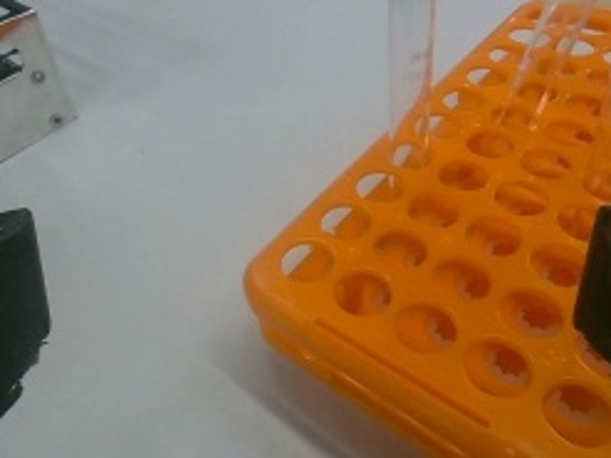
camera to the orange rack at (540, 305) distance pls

16.9 cm

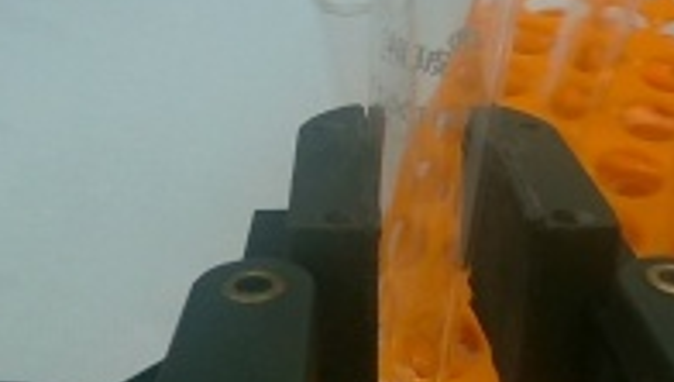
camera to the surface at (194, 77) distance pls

32.1 cm

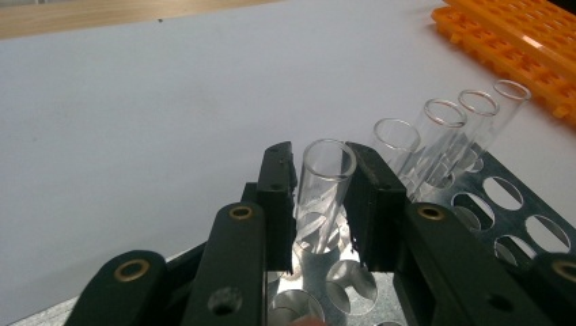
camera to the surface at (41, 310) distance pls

14.8 cm

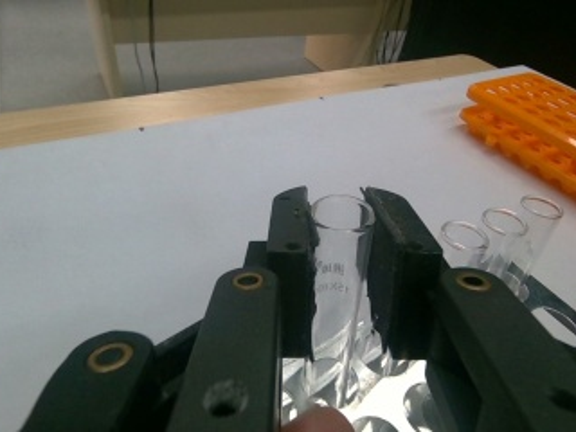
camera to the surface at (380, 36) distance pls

178.0 cm

